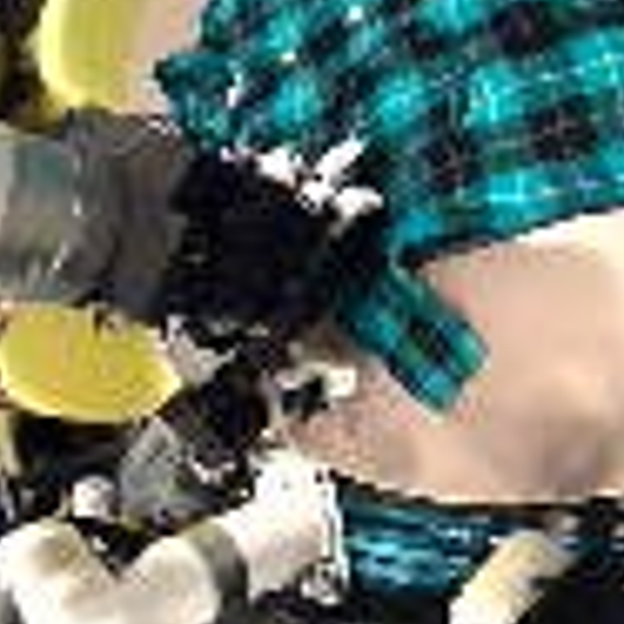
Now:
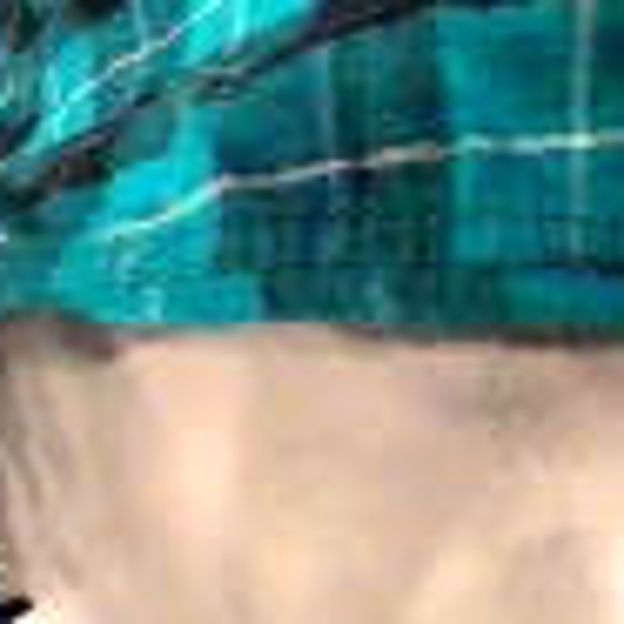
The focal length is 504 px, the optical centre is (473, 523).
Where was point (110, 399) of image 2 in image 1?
[498, 250]
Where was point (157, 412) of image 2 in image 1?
[540, 252]
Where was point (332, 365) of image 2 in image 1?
out of view
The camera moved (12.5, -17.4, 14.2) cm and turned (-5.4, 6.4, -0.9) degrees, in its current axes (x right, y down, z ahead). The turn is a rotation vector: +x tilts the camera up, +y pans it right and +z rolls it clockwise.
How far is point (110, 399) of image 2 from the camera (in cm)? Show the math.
In image 1: (498, 250)
Lens distortion: too large to triangulate
Depth: about 16.6 cm
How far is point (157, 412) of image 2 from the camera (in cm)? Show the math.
In image 1: (540, 252)
Lens distortion: too large to triangulate
Depth: about 15.8 cm
